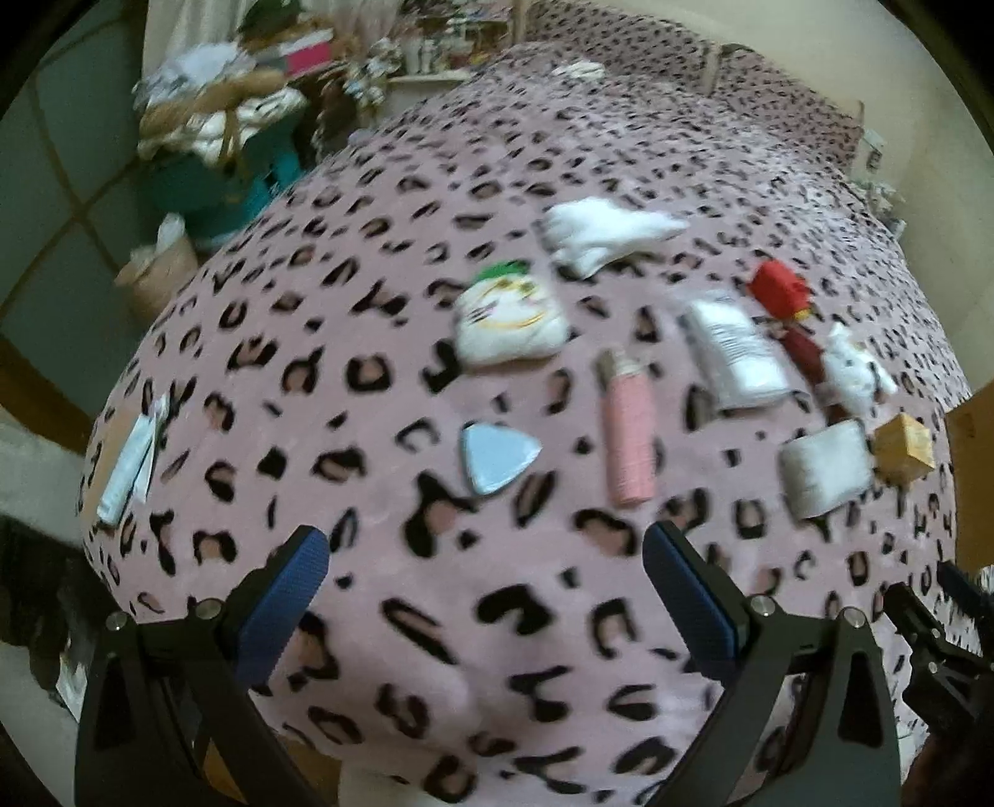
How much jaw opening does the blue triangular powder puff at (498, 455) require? ~4.1 cm
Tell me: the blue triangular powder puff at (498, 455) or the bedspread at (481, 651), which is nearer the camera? the bedspread
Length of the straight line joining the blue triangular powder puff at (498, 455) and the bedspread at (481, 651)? ~11.3 cm
